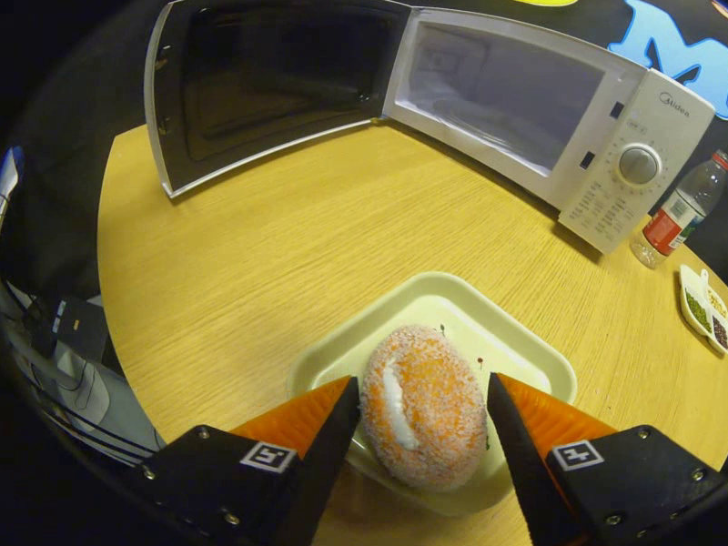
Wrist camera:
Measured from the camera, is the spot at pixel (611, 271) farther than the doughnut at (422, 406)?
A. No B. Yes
B. Yes

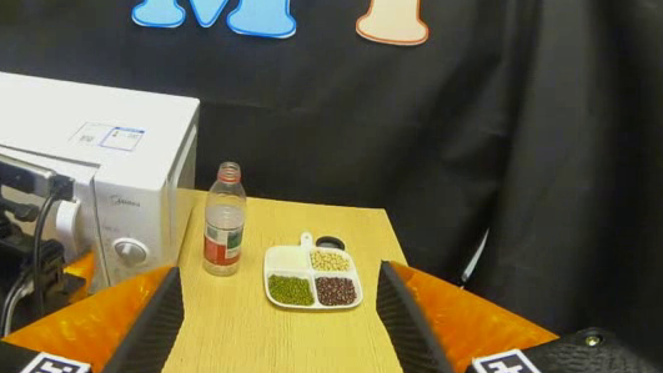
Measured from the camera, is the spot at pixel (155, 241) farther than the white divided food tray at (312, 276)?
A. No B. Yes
A. No

